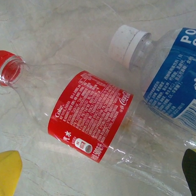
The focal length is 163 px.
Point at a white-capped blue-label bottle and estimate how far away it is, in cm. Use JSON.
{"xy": [185, 84], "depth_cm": 9.4}
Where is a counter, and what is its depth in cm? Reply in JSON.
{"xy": [52, 34], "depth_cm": 17.0}
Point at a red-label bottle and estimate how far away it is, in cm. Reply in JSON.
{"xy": [89, 117], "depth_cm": 10.9}
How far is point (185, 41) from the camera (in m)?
0.095
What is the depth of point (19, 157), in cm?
9.2
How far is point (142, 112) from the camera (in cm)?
12.0
